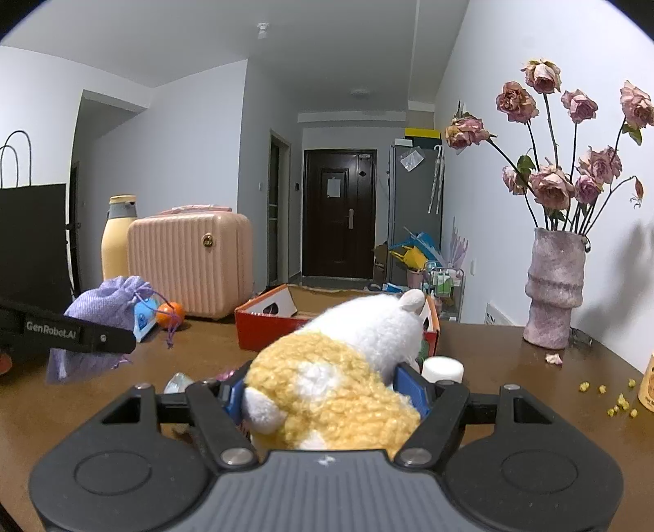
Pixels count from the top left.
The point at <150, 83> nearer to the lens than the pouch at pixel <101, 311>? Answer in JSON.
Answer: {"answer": false}
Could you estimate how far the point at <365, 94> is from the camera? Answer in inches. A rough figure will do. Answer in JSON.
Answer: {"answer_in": 134}
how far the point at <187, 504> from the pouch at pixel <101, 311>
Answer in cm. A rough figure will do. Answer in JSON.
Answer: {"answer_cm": 20}
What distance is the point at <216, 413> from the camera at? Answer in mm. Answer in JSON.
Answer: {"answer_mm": 74}
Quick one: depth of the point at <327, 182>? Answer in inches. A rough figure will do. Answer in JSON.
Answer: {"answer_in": 184}
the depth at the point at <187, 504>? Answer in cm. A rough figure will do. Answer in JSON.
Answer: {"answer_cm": 4}
